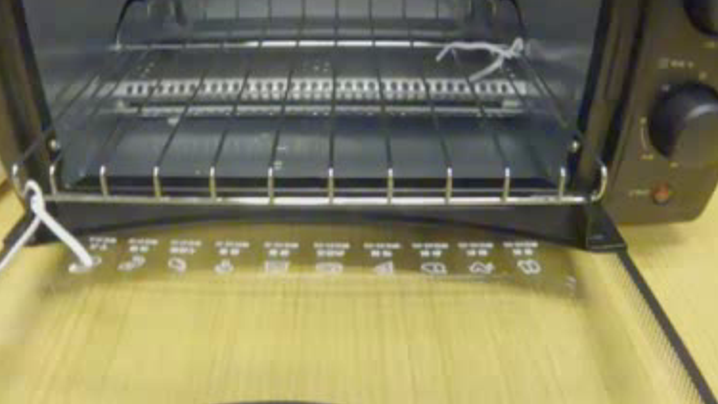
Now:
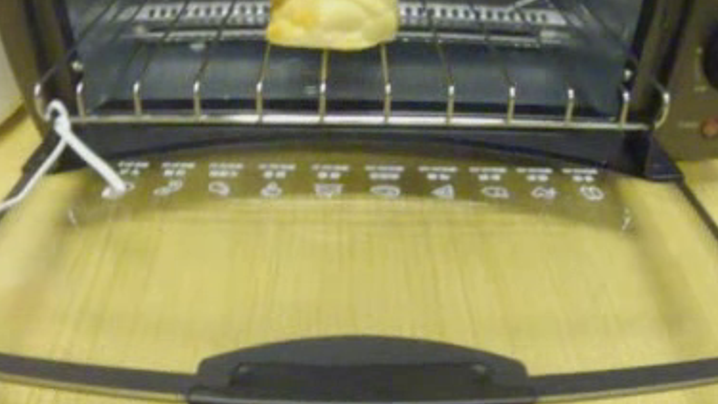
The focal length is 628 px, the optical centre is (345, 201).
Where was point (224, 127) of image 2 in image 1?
[182, 207]
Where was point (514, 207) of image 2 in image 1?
[462, 278]
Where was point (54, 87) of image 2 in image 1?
[32, 165]
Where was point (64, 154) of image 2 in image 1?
[39, 229]
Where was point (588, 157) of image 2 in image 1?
[532, 230]
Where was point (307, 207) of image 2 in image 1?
[266, 279]
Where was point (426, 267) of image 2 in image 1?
[374, 335]
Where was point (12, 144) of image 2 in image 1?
out of view
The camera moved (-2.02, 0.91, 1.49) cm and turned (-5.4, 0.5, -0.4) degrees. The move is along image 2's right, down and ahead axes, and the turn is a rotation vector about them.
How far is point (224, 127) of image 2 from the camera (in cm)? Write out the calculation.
In image 1: (182, 207)
Lens distortion: too large to triangulate
Depth by eye ≈ 23.3 cm
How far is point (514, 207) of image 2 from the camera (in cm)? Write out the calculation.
In image 1: (462, 278)
Lens distortion: too large to triangulate
Depth by eye ≈ 24.7 cm
